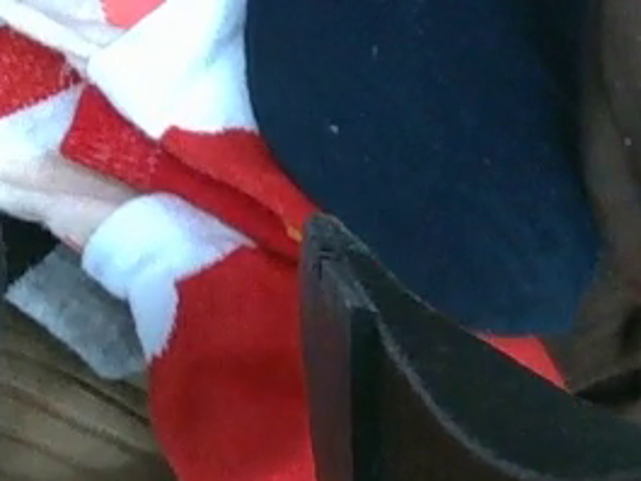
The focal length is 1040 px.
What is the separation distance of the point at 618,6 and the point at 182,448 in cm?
9.6

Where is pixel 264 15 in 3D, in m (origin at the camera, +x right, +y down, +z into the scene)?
(-0.009, -0.036, 0.163)

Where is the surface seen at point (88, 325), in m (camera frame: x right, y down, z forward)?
(-0.037, 0.013, 0.164)

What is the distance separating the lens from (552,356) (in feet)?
0.823

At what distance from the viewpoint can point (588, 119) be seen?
18.1 cm

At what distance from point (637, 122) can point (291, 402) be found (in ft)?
0.236

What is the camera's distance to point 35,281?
0.532 feet

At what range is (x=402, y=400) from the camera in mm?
87

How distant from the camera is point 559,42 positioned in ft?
0.613

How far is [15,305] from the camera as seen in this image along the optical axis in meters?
0.171

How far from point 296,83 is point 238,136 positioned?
0.042ft

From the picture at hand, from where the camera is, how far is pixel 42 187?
0.528ft

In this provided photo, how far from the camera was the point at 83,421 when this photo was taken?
0.575 ft

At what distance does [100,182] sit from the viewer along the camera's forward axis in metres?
0.162

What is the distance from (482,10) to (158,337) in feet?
0.264

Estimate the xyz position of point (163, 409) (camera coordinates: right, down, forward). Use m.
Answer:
(-0.023, 0.024, 0.154)

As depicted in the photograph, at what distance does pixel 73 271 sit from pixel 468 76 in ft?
0.240
